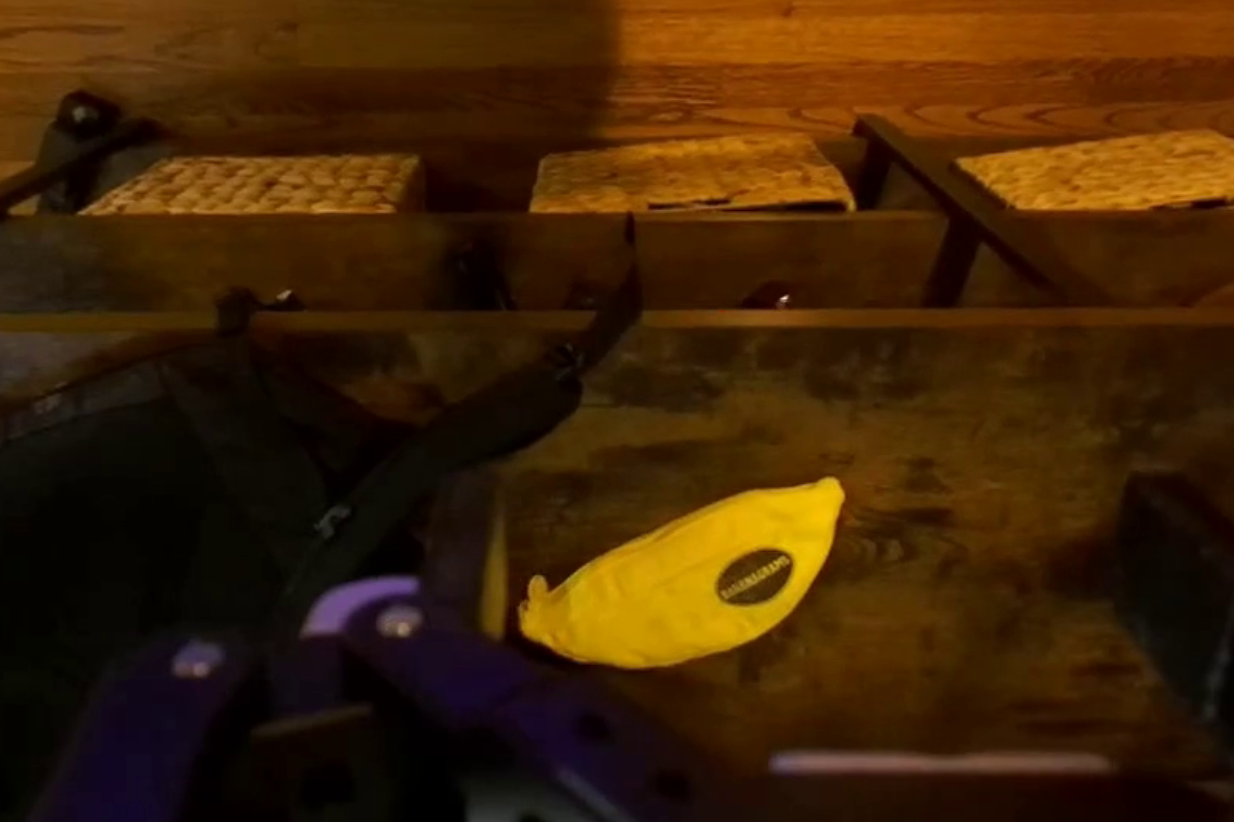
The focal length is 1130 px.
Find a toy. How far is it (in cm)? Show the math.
Location: (642, 591)
Opposite edges: (547, 648), (835, 529)
Size in pixels = √((835 − 547)² + (648 − 529)²) = 312 px
Actual size ≈ 19.5 cm
Distance = focal length × actual size ÷ size in pixels = 1130 × 19.5 ÷ 312 = 70.6 cm
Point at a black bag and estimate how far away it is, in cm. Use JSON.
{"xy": [57, 531], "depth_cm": 63.6}
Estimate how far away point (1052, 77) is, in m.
1.370
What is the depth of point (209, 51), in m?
1.343
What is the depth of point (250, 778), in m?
0.109
